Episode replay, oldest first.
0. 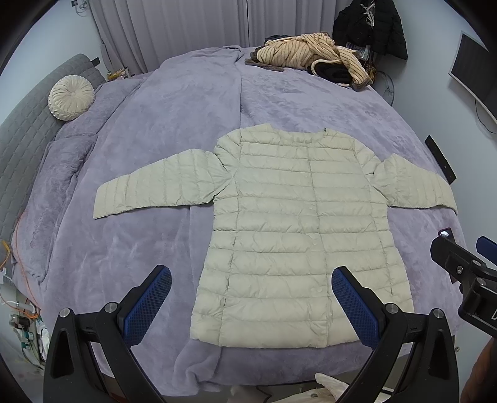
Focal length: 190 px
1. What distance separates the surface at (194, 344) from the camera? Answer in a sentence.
The range from the camera to the surface at (194, 344) is 11.4 in.
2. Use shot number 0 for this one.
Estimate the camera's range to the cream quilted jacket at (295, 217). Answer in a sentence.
The cream quilted jacket at (295, 217) is at a depth of 15.7 in.
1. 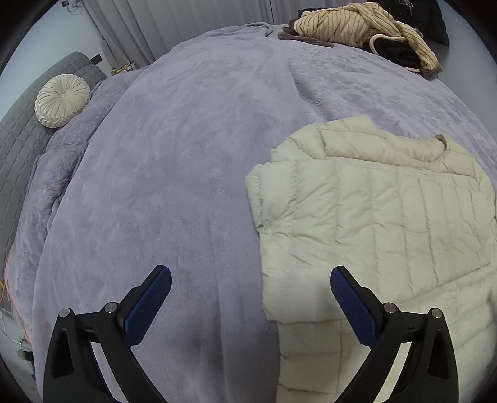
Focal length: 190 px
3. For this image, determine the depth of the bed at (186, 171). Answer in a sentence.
The z-distance from the camera to the bed at (186, 171) is 10.3 in.
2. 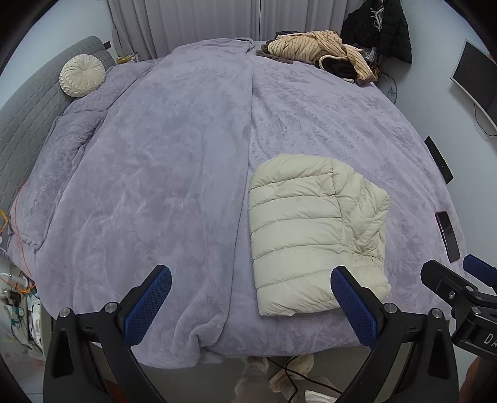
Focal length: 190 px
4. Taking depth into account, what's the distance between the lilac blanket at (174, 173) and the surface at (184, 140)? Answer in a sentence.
The distance separating the lilac blanket at (174, 173) and the surface at (184, 140) is roughly 4.8 in.
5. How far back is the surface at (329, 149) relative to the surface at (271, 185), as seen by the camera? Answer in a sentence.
The surface at (329, 149) is more remote from the camera than the surface at (271, 185) by 5.3 in.
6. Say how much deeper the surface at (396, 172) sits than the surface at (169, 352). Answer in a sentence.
From the viewpoint, the surface at (396, 172) is farther than the surface at (169, 352) by approximately 7.4 in.
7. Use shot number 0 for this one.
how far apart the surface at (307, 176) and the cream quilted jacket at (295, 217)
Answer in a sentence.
The direct distance between the surface at (307, 176) and the cream quilted jacket at (295, 217) works out to 5.1 in.
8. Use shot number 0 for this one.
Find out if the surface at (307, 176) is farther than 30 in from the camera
no
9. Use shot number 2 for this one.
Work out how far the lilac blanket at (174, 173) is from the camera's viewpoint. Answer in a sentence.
The depth at the lilac blanket at (174, 173) is 17.8 in.
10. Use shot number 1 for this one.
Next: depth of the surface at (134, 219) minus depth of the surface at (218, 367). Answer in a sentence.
Seen from the camera, the surface at (134, 219) lies further off than the surface at (218, 367) by about 3.6 in.
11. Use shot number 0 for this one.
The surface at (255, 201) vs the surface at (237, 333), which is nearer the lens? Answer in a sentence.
From the camera's viewpoint, the closer of the surface at (255, 201) and the surface at (237, 333) is the surface at (237, 333).
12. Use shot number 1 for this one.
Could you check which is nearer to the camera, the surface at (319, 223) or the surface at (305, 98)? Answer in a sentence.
Between the surface at (305, 98) and the surface at (319, 223), the nearer to the camera turns out to be the surface at (319, 223).
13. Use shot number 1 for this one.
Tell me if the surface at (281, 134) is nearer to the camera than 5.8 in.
no
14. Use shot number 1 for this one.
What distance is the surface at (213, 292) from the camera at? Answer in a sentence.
The camera is separated from the surface at (213, 292) by 7.3 in.
